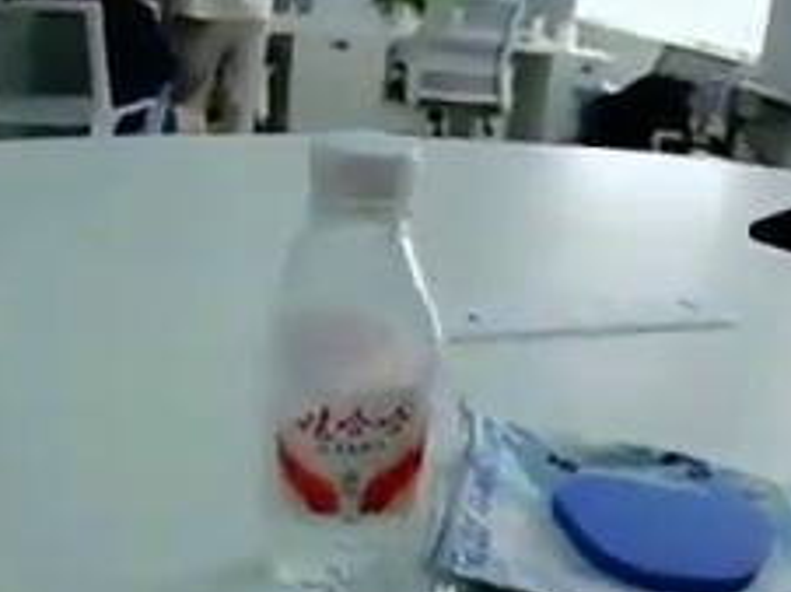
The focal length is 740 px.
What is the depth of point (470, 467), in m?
0.33
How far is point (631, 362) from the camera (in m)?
0.49
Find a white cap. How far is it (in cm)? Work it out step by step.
Location: (351, 166)
Opposite edges: (309, 171), (414, 171)
Size in pixels = 414 - 309 = 105 px
Real size ≈ 2.9 cm
Distance = focal length * real size / size in pixels = 740 * 2.9 / 105 = 20.4 cm
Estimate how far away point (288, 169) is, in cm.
83.1
